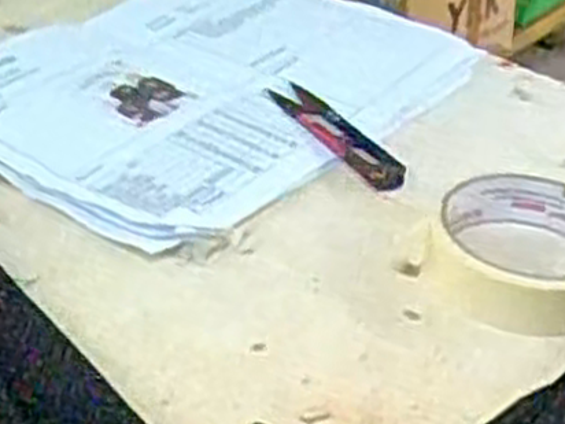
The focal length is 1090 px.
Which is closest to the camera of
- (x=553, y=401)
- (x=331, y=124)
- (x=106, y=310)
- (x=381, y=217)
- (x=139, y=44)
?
(x=553, y=401)

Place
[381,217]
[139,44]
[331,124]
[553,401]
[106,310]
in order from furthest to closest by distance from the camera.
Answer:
[139,44] → [331,124] → [381,217] → [106,310] → [553,401]

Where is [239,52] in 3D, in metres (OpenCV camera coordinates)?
(-0.026, -0.094, 0.641)

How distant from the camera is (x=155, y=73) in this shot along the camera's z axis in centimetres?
60.5

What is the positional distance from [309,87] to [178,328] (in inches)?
8.78

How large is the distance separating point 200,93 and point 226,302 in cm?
17.6

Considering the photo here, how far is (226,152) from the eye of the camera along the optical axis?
54.5cm

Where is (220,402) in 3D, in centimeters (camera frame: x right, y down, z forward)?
(-2.2, 6.9, 40.3)

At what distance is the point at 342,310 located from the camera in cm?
45.3

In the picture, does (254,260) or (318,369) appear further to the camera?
(254,260)

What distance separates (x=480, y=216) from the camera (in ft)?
1.656

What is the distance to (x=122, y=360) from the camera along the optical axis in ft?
1.365

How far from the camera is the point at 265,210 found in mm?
510

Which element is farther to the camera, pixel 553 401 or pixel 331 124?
pixel 331 124

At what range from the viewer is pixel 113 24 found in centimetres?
66.2

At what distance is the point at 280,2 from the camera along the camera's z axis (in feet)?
2.350

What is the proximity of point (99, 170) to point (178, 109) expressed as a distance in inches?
2.83

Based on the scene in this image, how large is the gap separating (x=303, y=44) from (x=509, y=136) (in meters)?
0.141

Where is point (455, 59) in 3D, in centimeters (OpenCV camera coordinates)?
(10.5, -9.2, 65.0)

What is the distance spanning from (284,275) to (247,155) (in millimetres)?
95

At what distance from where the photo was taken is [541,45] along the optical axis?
2280 millimetres

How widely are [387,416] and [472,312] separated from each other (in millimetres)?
71
